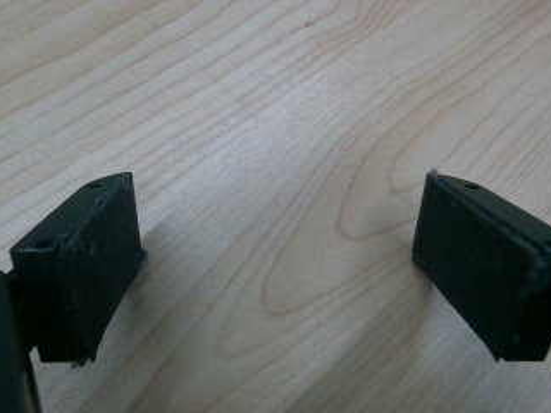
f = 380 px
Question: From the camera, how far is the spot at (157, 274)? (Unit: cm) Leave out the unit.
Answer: 10.4

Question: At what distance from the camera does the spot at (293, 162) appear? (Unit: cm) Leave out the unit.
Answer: 12.1

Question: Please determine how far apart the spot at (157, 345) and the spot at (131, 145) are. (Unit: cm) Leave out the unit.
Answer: 6.3

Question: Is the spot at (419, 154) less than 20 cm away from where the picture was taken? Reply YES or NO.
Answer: YES.

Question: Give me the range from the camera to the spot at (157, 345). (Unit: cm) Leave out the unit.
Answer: 9.7

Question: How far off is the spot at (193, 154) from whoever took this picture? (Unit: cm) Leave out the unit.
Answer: 12.0

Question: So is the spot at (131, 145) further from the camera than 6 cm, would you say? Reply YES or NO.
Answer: YES.

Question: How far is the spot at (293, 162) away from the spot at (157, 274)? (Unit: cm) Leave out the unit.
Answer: 5.4

